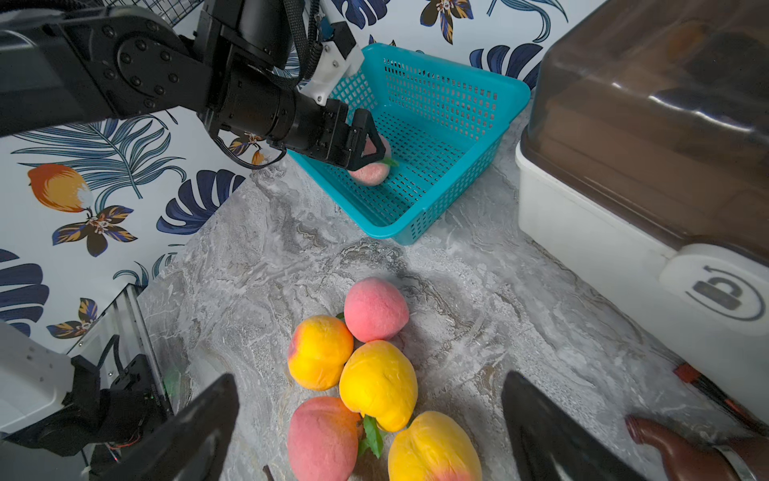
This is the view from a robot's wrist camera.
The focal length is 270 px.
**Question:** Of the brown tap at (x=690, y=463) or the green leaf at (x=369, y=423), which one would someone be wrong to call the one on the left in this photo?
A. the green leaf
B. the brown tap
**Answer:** B.

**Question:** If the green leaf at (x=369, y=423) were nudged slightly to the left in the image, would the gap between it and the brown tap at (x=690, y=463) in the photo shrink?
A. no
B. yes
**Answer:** A.

